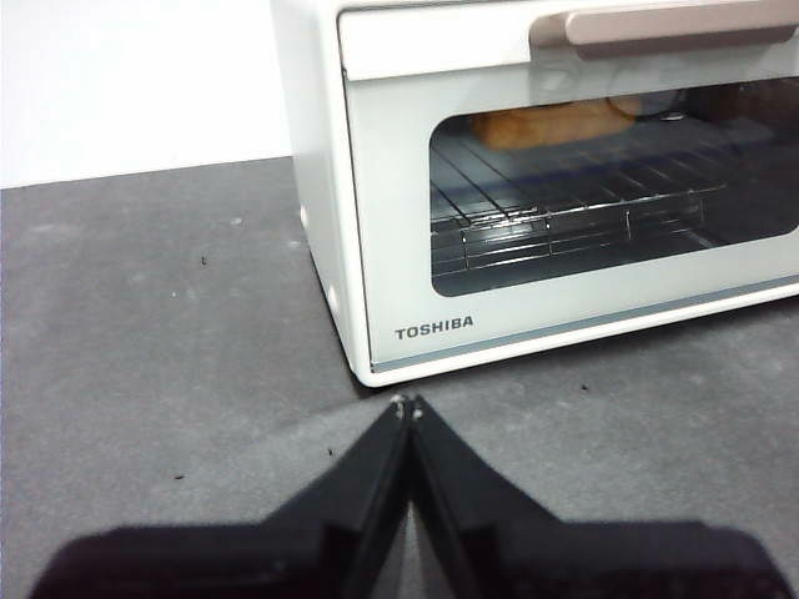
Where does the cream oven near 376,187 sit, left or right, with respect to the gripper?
left
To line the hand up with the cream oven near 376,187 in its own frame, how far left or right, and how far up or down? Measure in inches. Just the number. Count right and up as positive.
(-0.6, 1.3)
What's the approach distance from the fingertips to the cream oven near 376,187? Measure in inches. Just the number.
5.3
